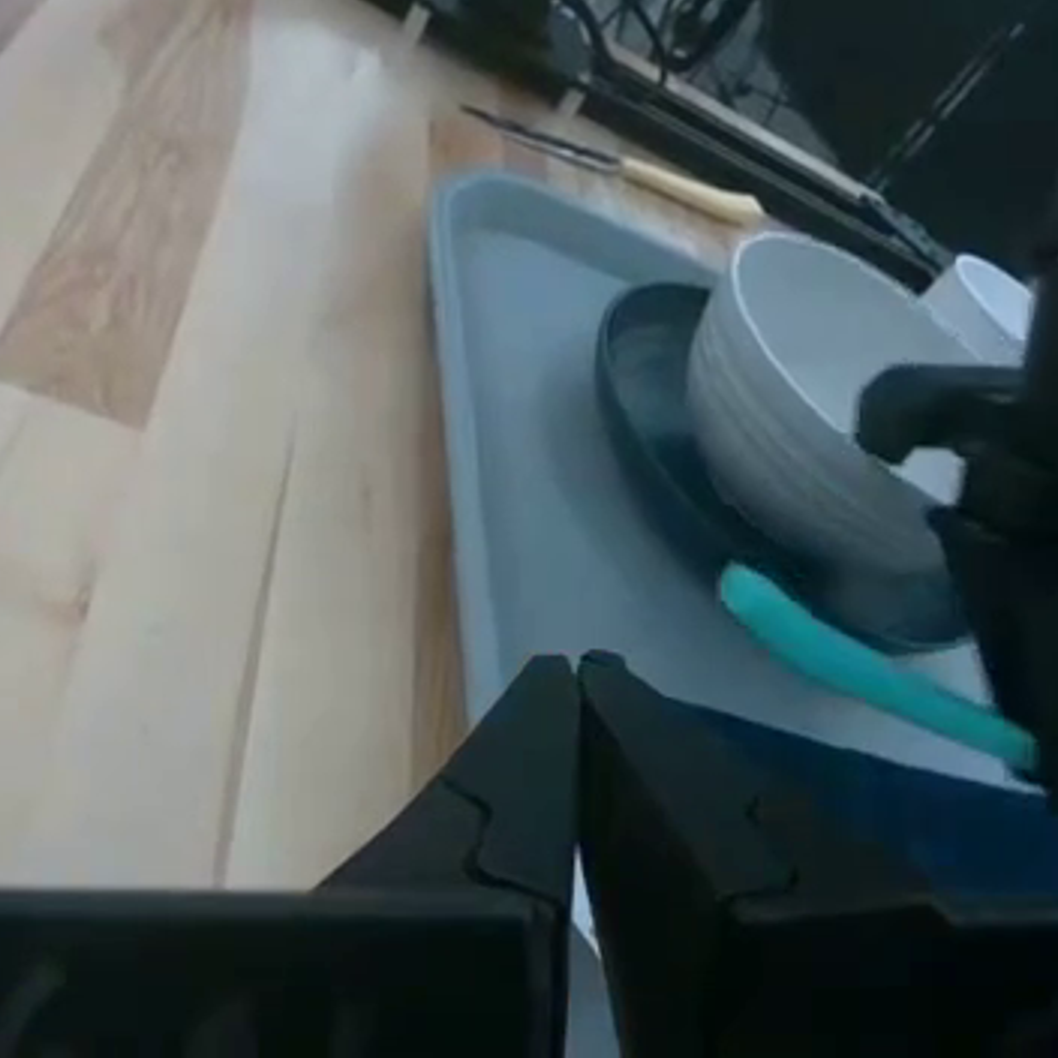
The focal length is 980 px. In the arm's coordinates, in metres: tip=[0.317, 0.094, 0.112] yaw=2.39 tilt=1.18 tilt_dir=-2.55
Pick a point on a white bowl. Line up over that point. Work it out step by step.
White bowl: pixel (813, 323)
Spot straight below the gripper: (215, 1011)
Offset right in the picture ≈ 0.188 m
Offset up in the picture ≈ 0.288 m
Picture right, in the arm's axes = (cos(yaw), sin(yaw)) = (cos(2.39), sin(2.39)) = (-0.731, 0.683)
Picture up, in the arm's axes = (-sin(yaw), cos(yaw)) = (-0.683, -0.731)
Move = offset right · picture right + offset up · picture up = 0.188 · (-0.731, 0.683) + 0.288 · (-0.683, -0.731) = (-0.334, -0.082) m
Target = tip + move = (0.317, 0.094) + (-0.334, -0.082) = (-0.017, 0.012) m
Distance to move = √((-0.334)² + (-0.082)²) = 0.344 m
Lined up before moving (within 0.02 m)? 0.344 ≥ 0.02, so no
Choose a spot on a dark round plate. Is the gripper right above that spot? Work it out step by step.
Dark round plate: pixel (900, 611)
Spot straight below the gripper: (215, 1011)
Offset right in the picture ≈ 0.224 m
Offset up in the picture ≈ 0.167 m
Picture right, in the arm's axes = (cos(yaw), sin(yaw)) = (cos(2.39), sin(2.39)) = (-0.731, 0.683)
Picture up, in the arm's axes = (-sin(yaw), cos(yaw)) = (-0.683, -0.731)
Move = offset right · picture right + offset up · picture up = 0.224 · (-0.731, 0.683) + 0.167 · (-0.683, -0.731) = (-0.278, 0.031) m
Target = tip + move = (0.317, 0.094) + (-0.278, 0.031) = (0.039, 0.125) m
Distance to move = √((-0.278)² + 0.031²) = 0.280 m
Lined up (within 0.02 m)? 0.280 ≥ 0.02, so no
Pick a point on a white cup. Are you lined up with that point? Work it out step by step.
White cup: pixel (978, 302)
Spot straight below the gripper: (215, 1011)
Offset right in the picture ≈ 0.274 m
Offset up in the picture ≈ 0.327 m
Picture right, in the arm's axes = (cos(yaw), sin(yaw)) = (cos(2.39), sin(2.39)) = (-0.731, 0.683)
Picture up, in the arm's axes = (-sin(yaw), cos(yaw)) = (-0.683, -0.731)
Move = offset right · picture right + offset up · picture up = 0.274 · (-0.731, 0.683) + 0.327 · (-0.683, -0.731) = (-0.424, -0.052) m
Target = tip + move = (0.317, 0.094) + (-0.424, -0.052) = (-0.107, 0.042) m
Distance to move = √((-0.424)² + (-0.052)²) = 0.427 m
Lined up (within 0.02 m)? 0.427 ≥ 0.02, so no
